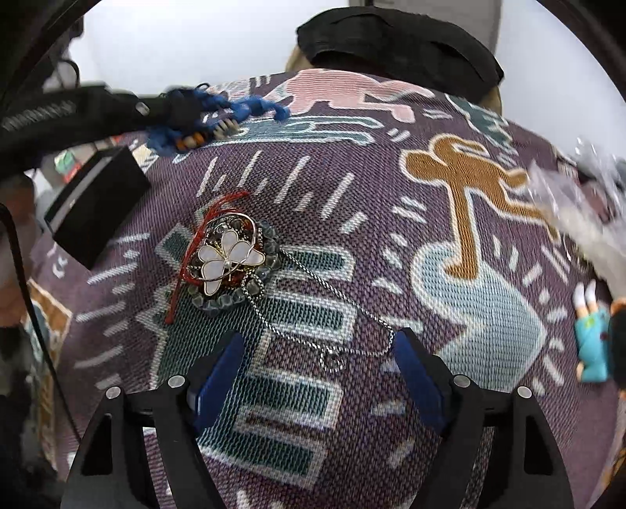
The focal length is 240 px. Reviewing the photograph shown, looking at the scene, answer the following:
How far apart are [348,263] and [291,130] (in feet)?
0.568

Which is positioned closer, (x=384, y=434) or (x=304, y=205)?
(x=384, y=434)

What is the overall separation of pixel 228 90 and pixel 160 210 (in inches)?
11.04

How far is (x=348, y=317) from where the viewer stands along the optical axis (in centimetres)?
12.7

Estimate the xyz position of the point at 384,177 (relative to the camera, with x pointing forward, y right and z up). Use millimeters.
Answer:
(180, 55, 74)

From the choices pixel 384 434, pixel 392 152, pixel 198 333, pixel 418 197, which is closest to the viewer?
pixel 384 434

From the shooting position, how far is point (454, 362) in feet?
0.354

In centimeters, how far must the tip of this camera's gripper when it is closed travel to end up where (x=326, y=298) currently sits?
2.1

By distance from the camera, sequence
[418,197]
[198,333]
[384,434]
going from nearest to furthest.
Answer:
[384,434] < [198,333] < [418,197]

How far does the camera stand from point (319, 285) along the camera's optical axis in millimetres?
137

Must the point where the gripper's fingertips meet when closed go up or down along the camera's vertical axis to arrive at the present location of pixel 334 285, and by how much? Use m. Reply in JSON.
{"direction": "up", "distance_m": 0.027}

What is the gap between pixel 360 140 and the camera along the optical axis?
0.677ft

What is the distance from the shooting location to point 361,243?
0.149 meters

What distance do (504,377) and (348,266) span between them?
120 mm

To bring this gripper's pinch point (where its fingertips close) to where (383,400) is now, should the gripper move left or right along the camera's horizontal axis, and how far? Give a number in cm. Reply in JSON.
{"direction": "right", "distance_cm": 3.2}

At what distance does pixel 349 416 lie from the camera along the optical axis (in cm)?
10.1

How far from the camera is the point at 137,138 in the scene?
0.972ft

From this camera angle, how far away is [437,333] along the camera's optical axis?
4.64 inches

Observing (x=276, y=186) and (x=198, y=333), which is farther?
(x=276, y=186)

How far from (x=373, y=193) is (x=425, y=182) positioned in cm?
4.9

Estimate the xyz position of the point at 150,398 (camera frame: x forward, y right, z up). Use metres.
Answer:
(0.058, -0.056, -0.044)

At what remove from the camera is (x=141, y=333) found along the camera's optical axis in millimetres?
127

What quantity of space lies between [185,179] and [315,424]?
23.4cm

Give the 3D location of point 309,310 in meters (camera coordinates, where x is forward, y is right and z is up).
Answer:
(0.130, -0.004, -0.022)

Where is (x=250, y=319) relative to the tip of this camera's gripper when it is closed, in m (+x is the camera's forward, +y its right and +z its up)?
(0.001, -0.038, 0.009)

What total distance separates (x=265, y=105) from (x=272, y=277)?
0.102 m

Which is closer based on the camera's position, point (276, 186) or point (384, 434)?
point (384, 434)
